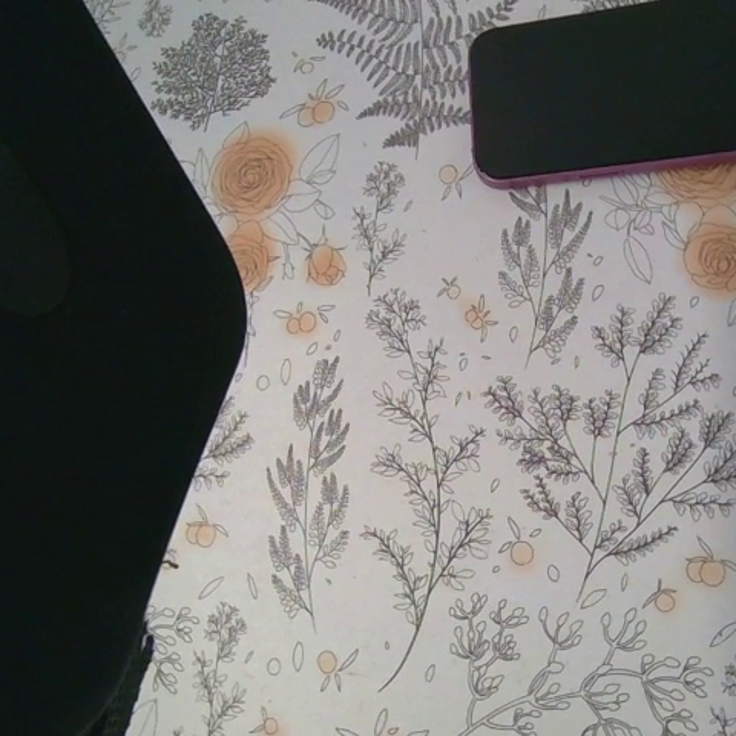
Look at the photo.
The phone lies to the gripper's right.
Measured along the approach axis, the fingertips are short of the phone by two hundred sixteen millimetres.
